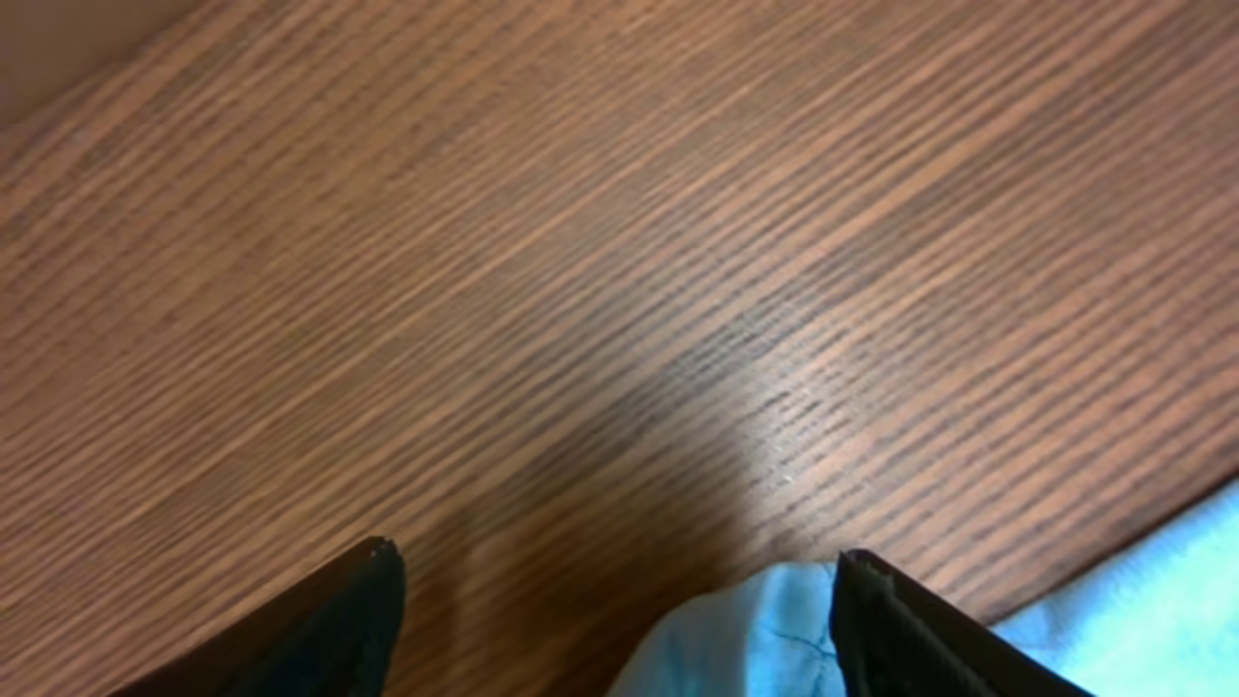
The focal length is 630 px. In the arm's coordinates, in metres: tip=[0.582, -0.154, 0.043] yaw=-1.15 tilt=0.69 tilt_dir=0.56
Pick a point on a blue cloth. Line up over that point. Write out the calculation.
Blue cloth: at (1133, 632)
Going straight down, the gripper lands at: (640, 547)
Error right in the picture: about 0.098 m
Error up in the picture: about -0.014 m
Picture right, in the arm's axes = (cos(yaw), sin(yaw)) = (cos(-1.15), sin(-1.15)) = (0.408, -0.913)
Picture up, in the arm's axes = (-sin(yaw), cos(yaw)) = (0.913, 0.408)
Move = error right * picture right + error up * picture up = 0.098 * (0.408, -0.913) + (-0.014) * (0.913, 0.408) = (0.027, -0.095) m
Target = tip + move = (0.582, -0.154) + (0.027, -0.095) = (0.609, -0.249) m
Distance to move = sqrt(0.027^2 + (-0.095)^2) = 0.099 m
Lined up already (within 0.02 m)? 0.099 >= 0.02, so no
